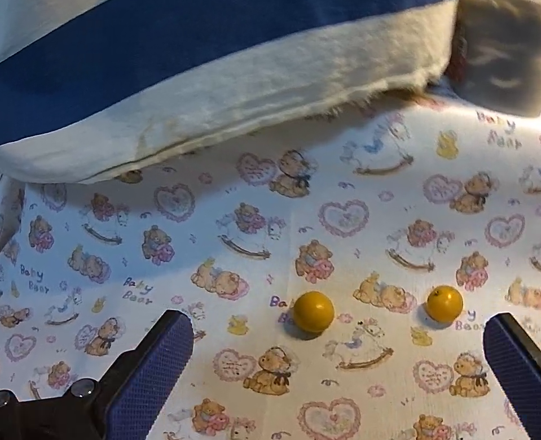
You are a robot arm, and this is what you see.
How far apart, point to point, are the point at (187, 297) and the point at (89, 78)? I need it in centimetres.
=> 17.7 centimetres
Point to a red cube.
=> Can't see any red cube
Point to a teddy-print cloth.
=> (201, 232)
